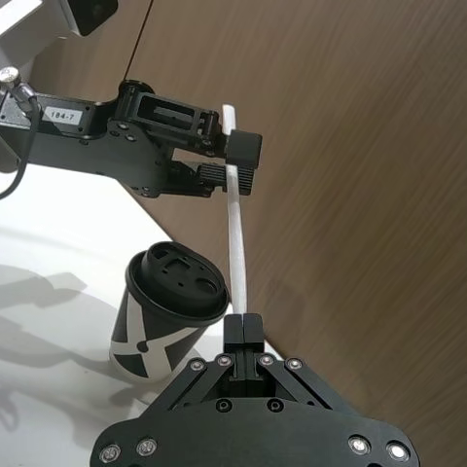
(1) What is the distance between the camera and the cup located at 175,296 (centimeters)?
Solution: 29
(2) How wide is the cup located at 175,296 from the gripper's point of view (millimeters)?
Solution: 78
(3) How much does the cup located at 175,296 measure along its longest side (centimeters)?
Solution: 12
